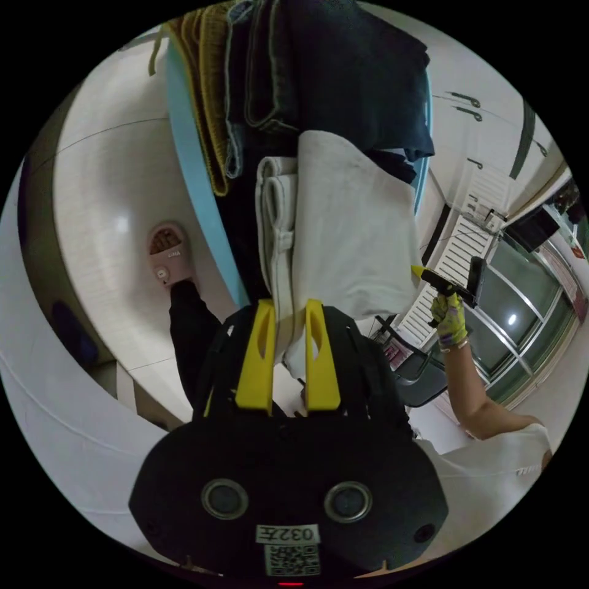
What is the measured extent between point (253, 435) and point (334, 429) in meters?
0.027

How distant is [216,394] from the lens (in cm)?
6.1

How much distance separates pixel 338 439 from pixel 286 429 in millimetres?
18

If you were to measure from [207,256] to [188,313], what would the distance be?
20.7cm

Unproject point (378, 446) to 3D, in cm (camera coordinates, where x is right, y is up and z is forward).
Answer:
(2.7, -4.9, 4.1)

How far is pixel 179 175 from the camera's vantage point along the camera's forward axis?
0.291m

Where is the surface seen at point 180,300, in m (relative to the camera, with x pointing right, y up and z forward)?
(-0.284, 0.000, 0.367)

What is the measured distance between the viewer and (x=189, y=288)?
1.349 ft

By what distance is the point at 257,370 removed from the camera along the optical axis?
73mm

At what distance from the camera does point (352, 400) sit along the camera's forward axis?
0.061 meters

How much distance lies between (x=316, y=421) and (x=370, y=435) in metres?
0.020

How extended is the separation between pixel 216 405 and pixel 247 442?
2.1 centimetres

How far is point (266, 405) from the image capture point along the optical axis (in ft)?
0.198

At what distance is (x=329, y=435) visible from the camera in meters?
0.046

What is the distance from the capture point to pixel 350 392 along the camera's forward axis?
0.064m

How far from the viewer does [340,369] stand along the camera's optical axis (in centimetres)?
7.4

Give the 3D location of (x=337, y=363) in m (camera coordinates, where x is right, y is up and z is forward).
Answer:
(0.019, -0.029, 0.076)
